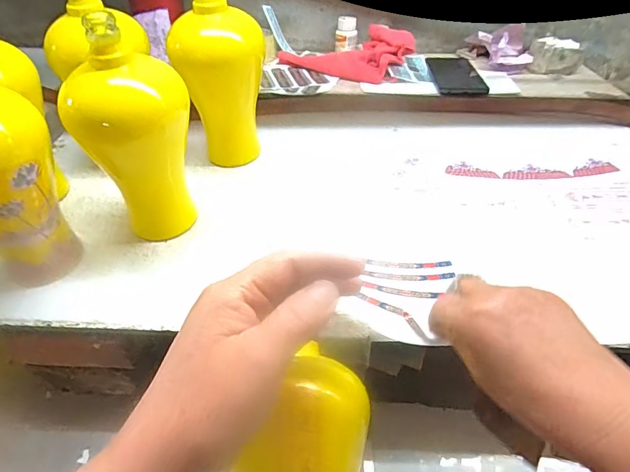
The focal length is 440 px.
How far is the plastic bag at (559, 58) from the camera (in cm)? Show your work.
Edges: (529, 51), (583, 51)
True span parallel to the image plane ~ 9.1 cm
Apparent span = 583 - 529 = 54 px
Depth = focal length * true span / apparent span = 440 * 9.1 / 54 = 74.1 cm
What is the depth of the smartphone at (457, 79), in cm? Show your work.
Edges: (425, 59), (488, 93)
True span parallel to the image plane ~ 11.8 cm
Apparent span = sqrt((488 - 425)**2 + (93 - 59)**2) = 72 px
Depth = focal length * true span / apparent span = 440 * 11.8 / 72 = 72.1 cm
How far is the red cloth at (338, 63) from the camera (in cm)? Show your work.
Edges: (291, 66), (408, 31)
True span parallel to the image plane ~ 20.9 cm
Apparent span = sqrt((408 - 291)**2 + (66 - 31)**2) = 122 px
Depth = focal length * true span / apparent span = 440 * 20.9 / 122 = 75.4 cm
